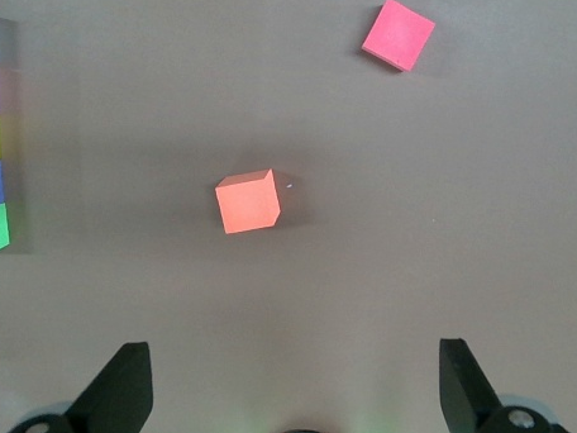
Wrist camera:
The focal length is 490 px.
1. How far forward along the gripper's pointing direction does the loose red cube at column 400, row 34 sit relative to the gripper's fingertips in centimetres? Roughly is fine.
41 cm.
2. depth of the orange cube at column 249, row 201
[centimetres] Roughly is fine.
59 cm.
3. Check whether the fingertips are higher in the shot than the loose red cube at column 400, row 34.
No.
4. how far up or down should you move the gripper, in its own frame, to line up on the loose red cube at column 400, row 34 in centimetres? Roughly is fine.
Up: 17 cm.
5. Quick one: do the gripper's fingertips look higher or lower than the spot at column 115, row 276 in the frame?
Lower.
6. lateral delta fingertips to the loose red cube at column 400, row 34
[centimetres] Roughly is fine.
Right: 10 cm.
